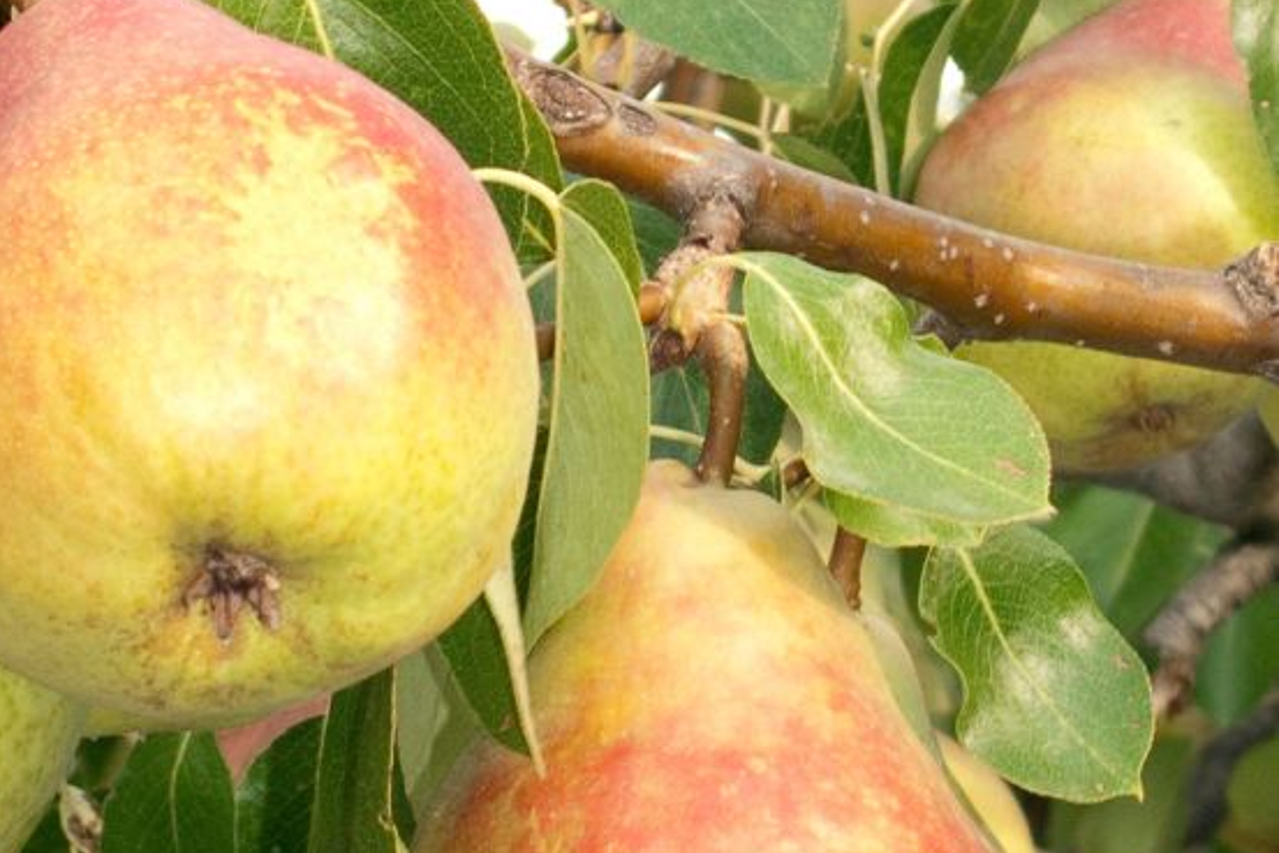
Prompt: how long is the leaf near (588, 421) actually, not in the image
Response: roughly 2.1 in

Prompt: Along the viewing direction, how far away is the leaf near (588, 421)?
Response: roughly 18.1 in

